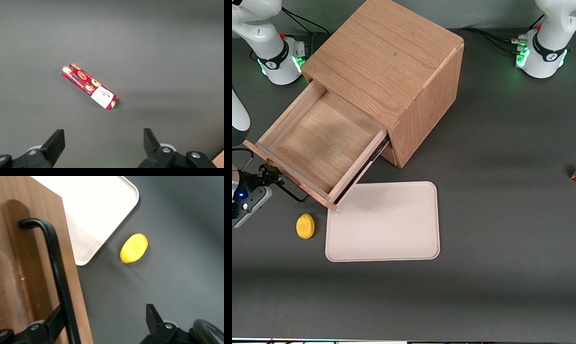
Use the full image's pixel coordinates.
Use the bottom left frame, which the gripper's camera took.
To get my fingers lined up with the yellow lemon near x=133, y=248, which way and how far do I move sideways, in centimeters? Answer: Right 5.9 cm.
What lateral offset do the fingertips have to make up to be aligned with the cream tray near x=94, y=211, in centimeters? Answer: Left 4.5 cm.
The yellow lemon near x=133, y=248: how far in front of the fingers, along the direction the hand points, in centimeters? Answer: 18.8 cm.
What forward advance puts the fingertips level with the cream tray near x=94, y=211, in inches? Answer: 9.7 in.
